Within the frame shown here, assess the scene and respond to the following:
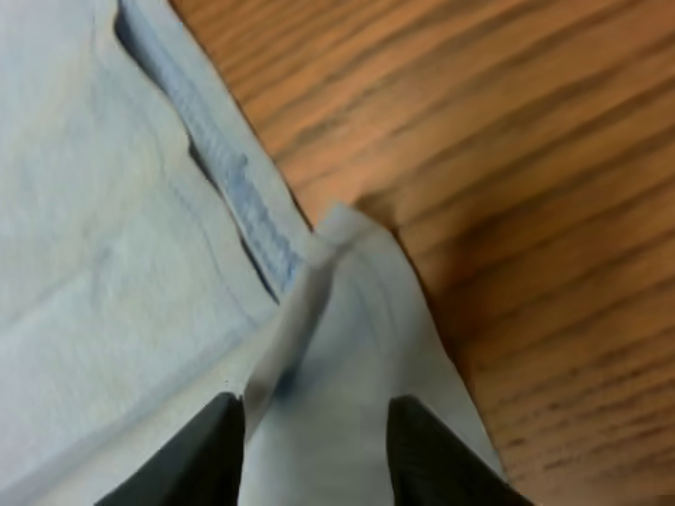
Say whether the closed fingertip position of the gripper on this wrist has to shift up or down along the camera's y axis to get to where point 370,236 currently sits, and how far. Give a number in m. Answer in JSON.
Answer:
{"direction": "up", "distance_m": 0.039}

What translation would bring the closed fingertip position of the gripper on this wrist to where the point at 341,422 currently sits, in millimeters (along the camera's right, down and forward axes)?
(6, 11, 28)

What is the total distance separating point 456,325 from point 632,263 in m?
0.042

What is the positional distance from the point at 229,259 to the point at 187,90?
0.048m

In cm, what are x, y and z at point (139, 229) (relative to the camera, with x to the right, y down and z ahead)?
(-5.7, -0.7, 12.9)

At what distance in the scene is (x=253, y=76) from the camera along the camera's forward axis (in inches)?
4.69

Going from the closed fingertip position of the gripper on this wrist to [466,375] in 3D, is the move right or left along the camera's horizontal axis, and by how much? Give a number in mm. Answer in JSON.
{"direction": "right", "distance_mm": 37}

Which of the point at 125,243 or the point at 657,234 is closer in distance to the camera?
the point at 657,234

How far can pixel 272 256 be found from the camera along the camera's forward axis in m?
0.123

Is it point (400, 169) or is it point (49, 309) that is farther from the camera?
point (49, 309)

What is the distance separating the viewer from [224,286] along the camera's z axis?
0.126 m

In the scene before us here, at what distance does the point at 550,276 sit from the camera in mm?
111

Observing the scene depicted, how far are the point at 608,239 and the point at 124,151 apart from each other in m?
0.128

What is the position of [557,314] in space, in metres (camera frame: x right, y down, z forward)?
(0.052, 0.015, 0.111)

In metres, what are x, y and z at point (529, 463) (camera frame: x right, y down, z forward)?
(0.048, 0.053, 0.116)

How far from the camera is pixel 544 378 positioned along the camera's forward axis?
113 mm

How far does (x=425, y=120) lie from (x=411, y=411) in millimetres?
68

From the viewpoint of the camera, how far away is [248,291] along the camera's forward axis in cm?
12.4

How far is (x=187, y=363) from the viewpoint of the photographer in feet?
0.427

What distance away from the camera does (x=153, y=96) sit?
0.407 ft

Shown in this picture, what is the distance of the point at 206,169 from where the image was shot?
0.124 m

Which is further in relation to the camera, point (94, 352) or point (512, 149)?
point (94, 352)

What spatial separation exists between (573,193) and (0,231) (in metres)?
0.164

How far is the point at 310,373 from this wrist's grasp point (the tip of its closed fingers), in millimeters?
29
